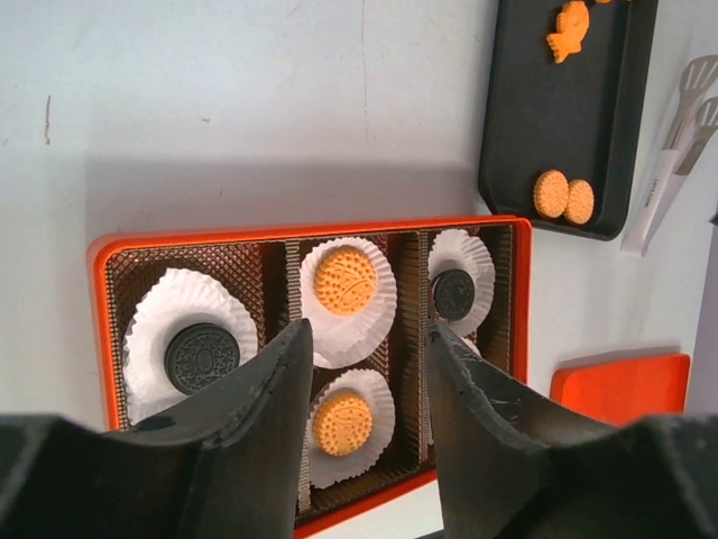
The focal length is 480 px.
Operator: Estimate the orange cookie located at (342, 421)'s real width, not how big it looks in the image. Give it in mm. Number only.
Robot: 47
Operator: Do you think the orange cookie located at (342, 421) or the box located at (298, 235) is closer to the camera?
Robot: box
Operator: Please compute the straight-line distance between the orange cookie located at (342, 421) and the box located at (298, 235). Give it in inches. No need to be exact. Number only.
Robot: 6
